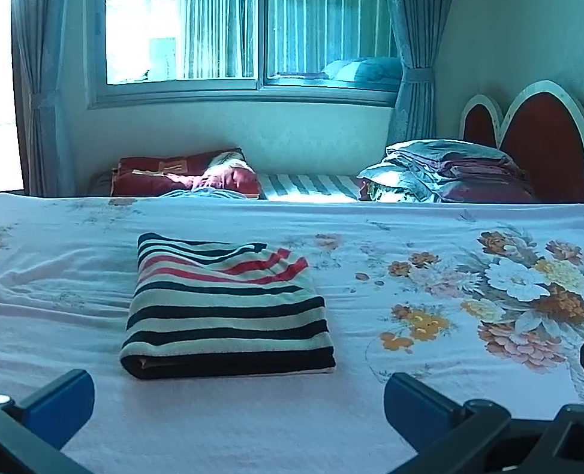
Q1. Verify: the spot at (x=430, y=213) has smaller depth from the camera than the red blanket seen at (x=186, y=171).
A1. Yes

Q2. what is distance of the striped garment seen at (x=228, y=309) to the camera
A2. 0.49m

Q3. What depth would a depth sensor at the camera report for the spot at (x=520, y=326)?
A3. 0.56m

Q4. From where this photo was taken, how far away is the scalloped red headboard seen at (x=546, y=144)?
A4. 1.71m

Q5. Distance, the red blanket seen at (x=186, y=171) to the striped garment seen at (x=228, y=309)?
A5. 1.62m

Q6. what is distance between the scalloped red headboard seen at (x=546, y=144) and the spot at (x=128, y=122)
A6. 2.01m

Q7. Depth to the spot at (x=371, y=32), please.
A7. 2.28m

Q8. How long would a straight line from the spot at (x=149, y=30) to the spot at (x=367, y=141) be?
A8. 1.32m

